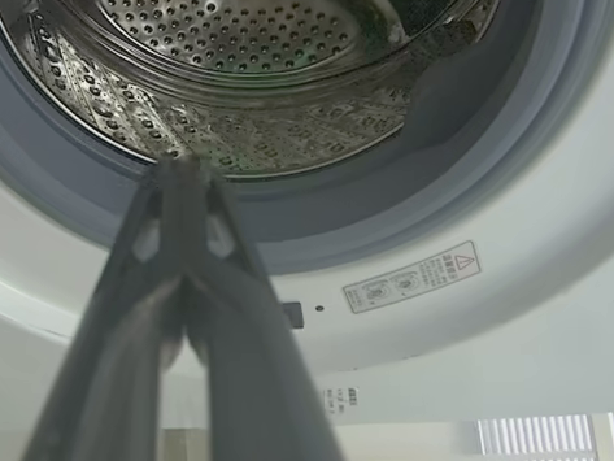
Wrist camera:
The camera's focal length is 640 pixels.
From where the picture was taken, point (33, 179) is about 36 cm away.
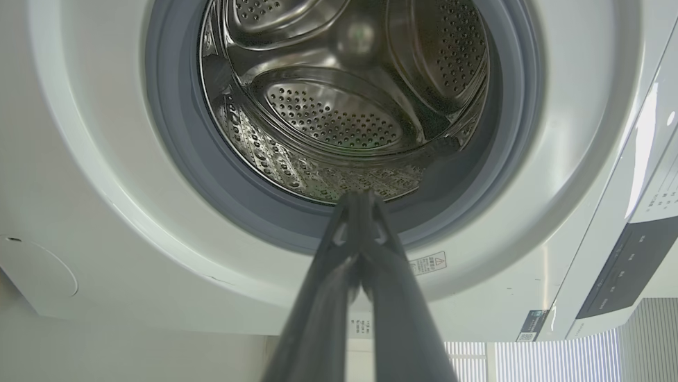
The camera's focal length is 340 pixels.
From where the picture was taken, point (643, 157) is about 28 cm away.
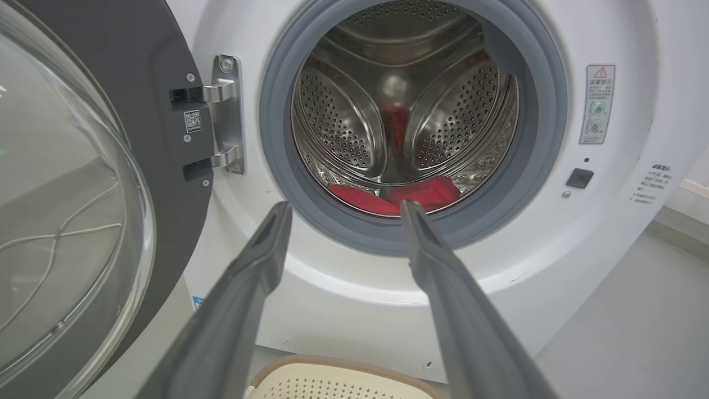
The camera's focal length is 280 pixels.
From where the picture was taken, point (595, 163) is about 31 cm away.
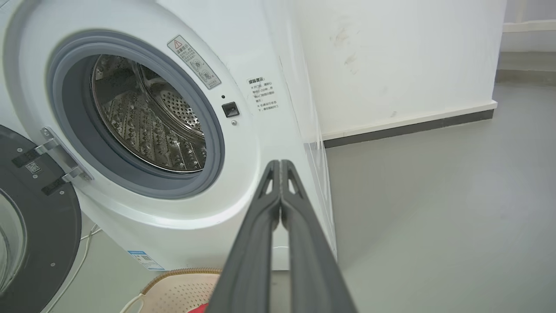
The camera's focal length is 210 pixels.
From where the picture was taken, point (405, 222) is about 61 cm away.
